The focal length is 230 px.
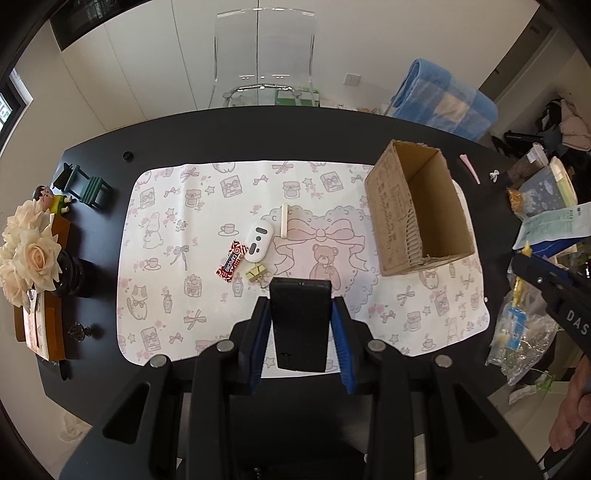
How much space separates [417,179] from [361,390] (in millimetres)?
429

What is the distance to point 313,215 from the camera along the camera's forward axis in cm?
40.3

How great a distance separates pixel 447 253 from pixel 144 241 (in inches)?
21.24

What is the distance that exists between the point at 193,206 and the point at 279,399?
37.0 cm

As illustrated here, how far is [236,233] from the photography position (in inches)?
14.89

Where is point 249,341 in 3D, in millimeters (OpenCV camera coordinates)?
(-19, 37, 80)

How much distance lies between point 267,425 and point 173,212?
417 millimetres

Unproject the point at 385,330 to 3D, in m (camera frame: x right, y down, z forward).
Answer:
(0.149, 0.151, 0.360)

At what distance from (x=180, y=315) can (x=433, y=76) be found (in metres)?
0.947

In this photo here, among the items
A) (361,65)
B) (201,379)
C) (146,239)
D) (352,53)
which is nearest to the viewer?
(201,379)

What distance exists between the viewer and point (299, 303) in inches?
4.65

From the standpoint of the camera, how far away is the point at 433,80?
1.684ft

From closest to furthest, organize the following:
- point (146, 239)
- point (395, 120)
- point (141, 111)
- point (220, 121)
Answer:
1. point (146, 239)
2. point (220, 121)
3. point (395, 120)
4. point (141, 111)

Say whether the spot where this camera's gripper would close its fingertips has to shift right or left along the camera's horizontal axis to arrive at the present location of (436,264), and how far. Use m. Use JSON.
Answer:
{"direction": "right", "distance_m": 0.208}

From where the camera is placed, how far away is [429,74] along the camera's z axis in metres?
0.497

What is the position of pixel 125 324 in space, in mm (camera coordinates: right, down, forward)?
(-322, 147, 308)

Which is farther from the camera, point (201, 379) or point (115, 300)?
point (115, 300)

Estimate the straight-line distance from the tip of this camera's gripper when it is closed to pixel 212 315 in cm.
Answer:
26.3

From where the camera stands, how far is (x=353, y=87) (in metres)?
1.124

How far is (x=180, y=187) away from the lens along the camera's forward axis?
38.8cm

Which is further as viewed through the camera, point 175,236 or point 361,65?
point 361,65

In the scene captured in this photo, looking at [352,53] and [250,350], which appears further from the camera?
[352,53]

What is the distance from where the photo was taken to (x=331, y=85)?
1.117 metres

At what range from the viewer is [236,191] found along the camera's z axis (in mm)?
400

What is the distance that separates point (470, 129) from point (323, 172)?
2.434ft

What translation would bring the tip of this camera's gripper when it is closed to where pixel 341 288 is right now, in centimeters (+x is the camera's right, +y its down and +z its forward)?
(6.9, 3.8, 24.2)

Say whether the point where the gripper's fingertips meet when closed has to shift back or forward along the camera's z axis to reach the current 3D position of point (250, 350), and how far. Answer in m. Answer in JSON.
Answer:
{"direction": "back", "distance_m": 0.055}
